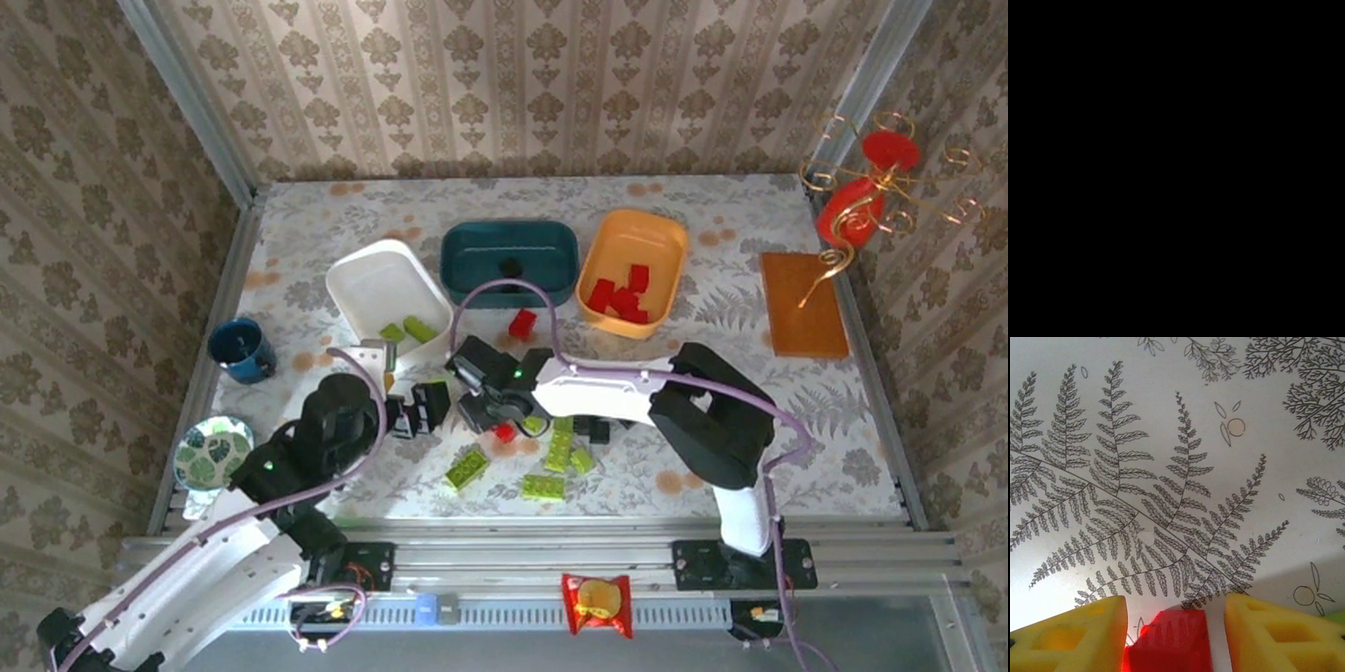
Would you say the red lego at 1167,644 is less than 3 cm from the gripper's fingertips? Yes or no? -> Yes
